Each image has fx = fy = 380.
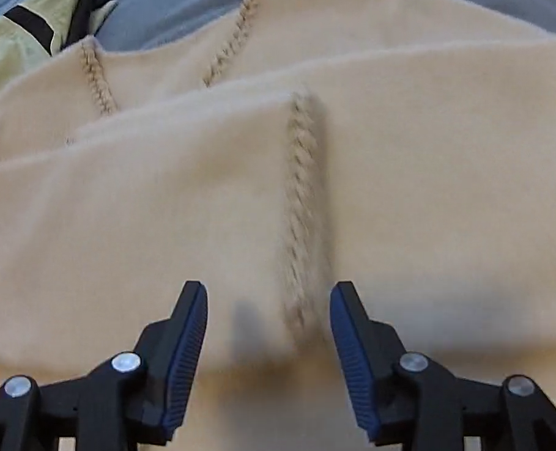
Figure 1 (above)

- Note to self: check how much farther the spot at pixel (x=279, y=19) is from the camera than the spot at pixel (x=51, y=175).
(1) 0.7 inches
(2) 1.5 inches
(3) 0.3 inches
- (2) 1.5 inches
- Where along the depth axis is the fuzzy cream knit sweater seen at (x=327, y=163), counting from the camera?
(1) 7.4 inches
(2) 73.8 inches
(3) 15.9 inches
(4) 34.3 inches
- (1) 7.4 inches
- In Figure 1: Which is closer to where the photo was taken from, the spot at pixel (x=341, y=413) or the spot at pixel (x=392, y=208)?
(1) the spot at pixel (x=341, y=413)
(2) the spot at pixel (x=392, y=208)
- (1) the spot at pixel (x=341, y=413)
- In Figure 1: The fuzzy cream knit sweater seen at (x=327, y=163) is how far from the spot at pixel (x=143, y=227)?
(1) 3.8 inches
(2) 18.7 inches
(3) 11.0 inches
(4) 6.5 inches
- (1) 3.8 inches
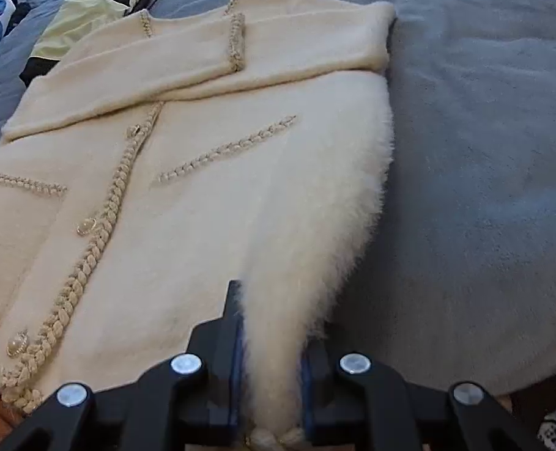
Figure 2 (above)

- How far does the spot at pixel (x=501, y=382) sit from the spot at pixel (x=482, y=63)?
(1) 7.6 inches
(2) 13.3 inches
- (2) 13.3 inches
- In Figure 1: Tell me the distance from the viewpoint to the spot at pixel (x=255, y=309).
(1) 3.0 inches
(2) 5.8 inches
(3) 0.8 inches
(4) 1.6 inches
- (2) 5.8 inches
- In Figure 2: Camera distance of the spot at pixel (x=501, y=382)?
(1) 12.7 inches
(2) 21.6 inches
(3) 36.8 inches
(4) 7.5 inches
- (4) 7.5 inches
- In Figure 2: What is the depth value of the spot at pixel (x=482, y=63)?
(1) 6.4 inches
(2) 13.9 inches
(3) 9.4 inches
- (2) 13.9 inches
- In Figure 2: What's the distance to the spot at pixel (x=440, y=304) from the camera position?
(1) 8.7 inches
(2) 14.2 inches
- (1) 8.7 inches
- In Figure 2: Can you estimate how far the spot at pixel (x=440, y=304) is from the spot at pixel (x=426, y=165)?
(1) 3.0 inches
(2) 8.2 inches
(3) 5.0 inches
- (3) 5.0 inches
